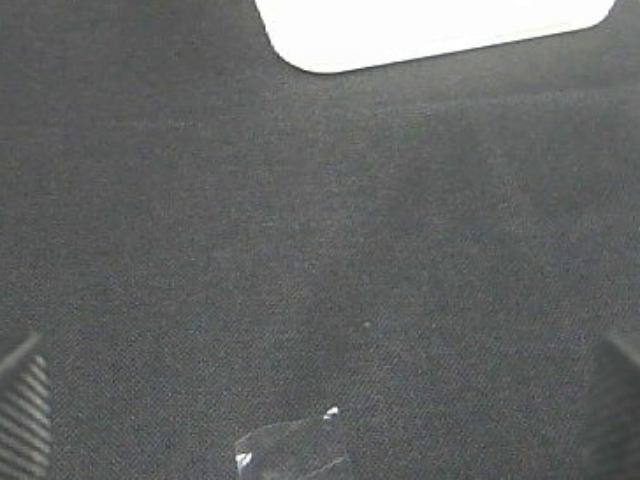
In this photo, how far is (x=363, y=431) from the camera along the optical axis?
0.375m

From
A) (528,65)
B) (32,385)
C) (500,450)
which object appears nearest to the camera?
(32,385)

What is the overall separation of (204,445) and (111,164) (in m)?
0.157

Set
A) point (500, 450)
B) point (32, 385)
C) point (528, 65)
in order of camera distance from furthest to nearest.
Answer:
1. point (528, 65)
2. point (500, 450)
3. point (32, 385)

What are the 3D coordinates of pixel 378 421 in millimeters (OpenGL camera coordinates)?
(25, -76, -378)

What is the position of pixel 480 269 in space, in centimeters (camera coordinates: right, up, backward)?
(7.7, -1.4, -42.3)

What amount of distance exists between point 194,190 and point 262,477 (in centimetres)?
14.9

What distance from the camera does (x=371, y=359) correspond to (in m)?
0.394

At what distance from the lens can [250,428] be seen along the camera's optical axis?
1.226 feet

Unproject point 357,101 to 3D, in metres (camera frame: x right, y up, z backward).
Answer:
(0.021, 0.077, -0.482)

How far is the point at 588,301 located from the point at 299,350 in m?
0.138

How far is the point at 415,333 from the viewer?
1.320ft

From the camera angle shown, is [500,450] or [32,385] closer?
[32,385]

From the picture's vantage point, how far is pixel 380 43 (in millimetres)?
478

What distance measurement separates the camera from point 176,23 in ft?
1.673

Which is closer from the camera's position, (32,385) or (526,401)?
(32,385)

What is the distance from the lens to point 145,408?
37.6cm

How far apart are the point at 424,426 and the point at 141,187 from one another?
0.181 meters

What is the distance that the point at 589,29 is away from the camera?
1.721 feet

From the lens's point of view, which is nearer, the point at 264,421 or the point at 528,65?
the point at 264,421

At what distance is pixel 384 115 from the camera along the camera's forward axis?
0.477 m

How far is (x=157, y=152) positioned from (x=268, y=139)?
0.058 m

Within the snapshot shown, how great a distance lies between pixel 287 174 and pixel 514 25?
0.161 m
